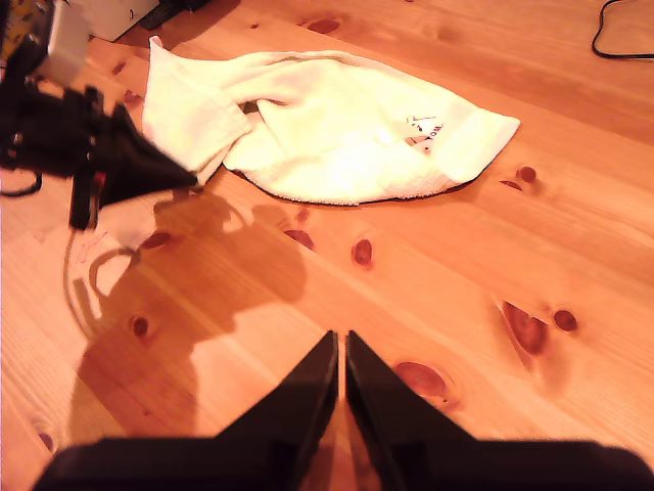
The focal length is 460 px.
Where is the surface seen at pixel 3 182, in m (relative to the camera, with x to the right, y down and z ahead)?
(-0.354, -0.068, 0.501)

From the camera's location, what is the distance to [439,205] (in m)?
0.383

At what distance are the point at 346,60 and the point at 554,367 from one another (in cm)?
36.3

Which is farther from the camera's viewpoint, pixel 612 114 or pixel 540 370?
pixel 612 114

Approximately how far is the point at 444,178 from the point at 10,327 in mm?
383

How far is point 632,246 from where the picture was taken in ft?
1.092

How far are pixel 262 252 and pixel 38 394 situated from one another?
0.200 m

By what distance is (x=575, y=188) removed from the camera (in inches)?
14.45

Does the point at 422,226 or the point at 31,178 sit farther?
the point at 31,178

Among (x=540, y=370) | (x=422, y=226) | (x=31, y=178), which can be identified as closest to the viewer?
(x=540, y=370)

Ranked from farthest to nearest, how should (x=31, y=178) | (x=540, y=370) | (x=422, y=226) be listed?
(x=31, y=178) → (x=422, y=226) → (x=540, y=370)

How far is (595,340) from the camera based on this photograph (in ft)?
0.993

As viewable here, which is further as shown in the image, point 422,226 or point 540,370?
point 422,226

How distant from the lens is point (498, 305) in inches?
12.88

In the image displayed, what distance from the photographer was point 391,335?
331 millimetres

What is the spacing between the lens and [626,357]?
29.3cm

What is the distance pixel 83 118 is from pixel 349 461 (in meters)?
0.310

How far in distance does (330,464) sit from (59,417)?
0.205 metres

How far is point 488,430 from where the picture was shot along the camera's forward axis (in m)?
0.286

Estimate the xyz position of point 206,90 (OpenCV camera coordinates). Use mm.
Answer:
(-129, -158, 476)

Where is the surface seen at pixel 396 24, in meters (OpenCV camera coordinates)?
(0.072, -0.251, 0.528)

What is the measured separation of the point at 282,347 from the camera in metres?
0.341

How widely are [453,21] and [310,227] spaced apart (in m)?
0.298
